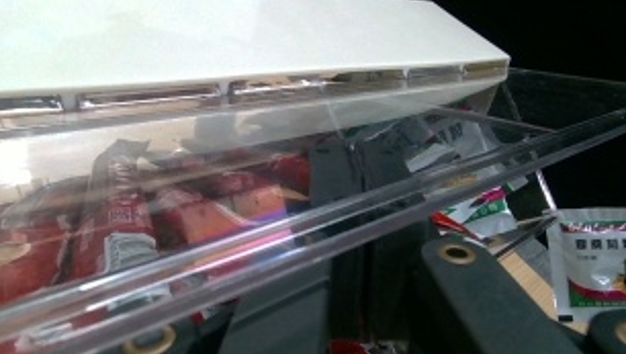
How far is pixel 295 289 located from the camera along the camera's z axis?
0.067 meters

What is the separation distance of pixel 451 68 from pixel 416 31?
26mm

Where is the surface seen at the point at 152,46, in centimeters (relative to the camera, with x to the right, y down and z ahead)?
(-5.0, -4.1, 14.0)

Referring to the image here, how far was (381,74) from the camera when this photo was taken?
0.191 m

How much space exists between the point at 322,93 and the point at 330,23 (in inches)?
1.73

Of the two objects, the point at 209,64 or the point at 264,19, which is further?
the point at 264,19

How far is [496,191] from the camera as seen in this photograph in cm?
23.3

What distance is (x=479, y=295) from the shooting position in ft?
0.203

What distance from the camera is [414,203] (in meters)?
0.083

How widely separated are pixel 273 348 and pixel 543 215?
0.231 meters

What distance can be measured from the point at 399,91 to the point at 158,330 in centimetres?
16.1

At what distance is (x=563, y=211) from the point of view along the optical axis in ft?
0.996

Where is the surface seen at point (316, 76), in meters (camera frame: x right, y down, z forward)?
(0.001, -0.038, 0.168)

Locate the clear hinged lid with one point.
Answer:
(420, 187)

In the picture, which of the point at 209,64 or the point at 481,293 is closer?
the point at 481,293

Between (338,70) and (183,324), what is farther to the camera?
(338,70)

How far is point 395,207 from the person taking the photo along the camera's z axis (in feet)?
0.267

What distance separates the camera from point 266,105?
155 millimetres
